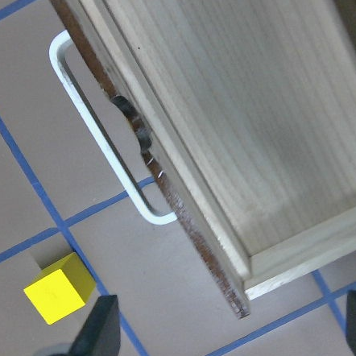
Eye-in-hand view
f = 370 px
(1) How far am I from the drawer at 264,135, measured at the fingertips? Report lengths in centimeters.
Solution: 17.5 centimeters.
